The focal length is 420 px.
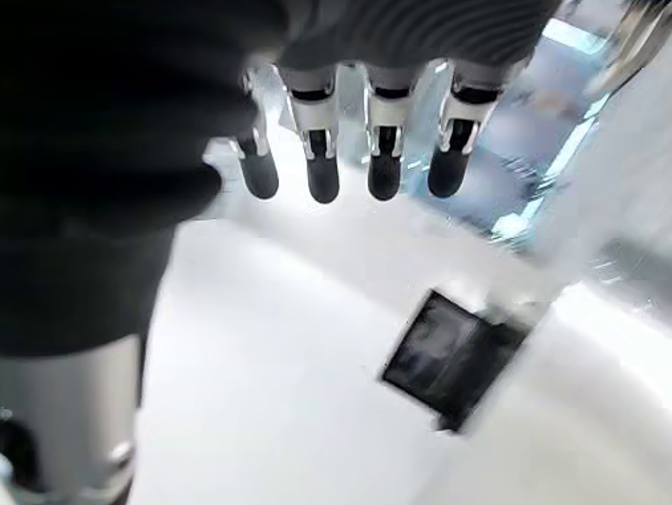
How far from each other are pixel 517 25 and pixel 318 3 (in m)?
0.043

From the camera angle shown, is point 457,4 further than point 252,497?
No

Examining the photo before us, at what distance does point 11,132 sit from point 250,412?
1.197m

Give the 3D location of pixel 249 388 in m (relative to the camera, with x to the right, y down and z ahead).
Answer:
(-0.253, 0.397, 1.203)

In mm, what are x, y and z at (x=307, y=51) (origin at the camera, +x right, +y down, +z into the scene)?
(-6, -41, 89)

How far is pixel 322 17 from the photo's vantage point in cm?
6.8

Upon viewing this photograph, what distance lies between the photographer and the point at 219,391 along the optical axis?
46.19 inches

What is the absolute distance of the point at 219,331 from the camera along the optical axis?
1368mm

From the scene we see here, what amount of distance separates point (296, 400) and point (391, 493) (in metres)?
0.359

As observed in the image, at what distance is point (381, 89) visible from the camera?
15.1cm

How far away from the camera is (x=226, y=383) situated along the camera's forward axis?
1203 millimetres

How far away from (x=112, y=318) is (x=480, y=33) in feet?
0.268

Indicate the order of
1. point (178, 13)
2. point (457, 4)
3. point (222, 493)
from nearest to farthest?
point (178, 13)
point (457, 4)
point (222, 493)

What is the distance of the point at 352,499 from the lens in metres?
0.987

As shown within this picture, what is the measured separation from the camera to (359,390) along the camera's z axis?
4.282 ft

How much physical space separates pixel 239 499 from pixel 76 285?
41.46 inches

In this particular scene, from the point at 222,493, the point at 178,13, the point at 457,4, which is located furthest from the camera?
the point at 222,493

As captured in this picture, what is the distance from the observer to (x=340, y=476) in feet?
3.389

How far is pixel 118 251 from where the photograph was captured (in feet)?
0.178

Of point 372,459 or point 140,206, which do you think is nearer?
point 140,206

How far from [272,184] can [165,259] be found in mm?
150

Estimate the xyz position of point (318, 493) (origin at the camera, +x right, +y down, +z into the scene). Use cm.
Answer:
(-4.3, 58.1, 97.9)

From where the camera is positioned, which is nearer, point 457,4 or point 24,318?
point 24,318
